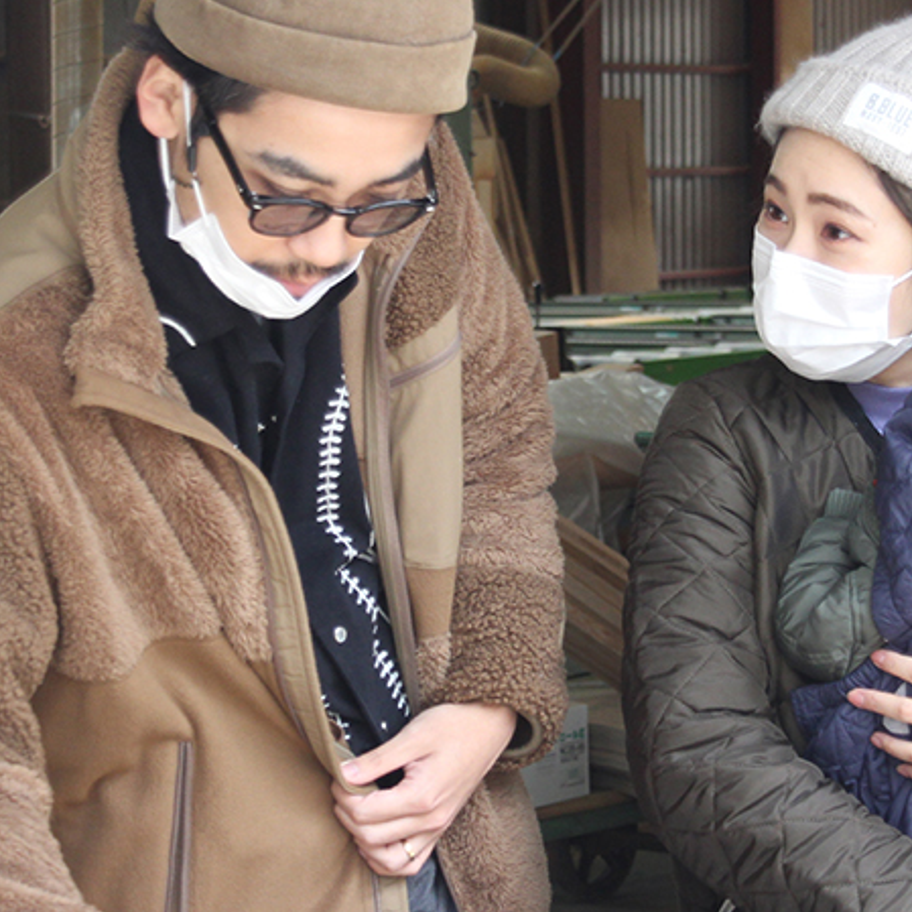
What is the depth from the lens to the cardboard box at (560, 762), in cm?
389.8
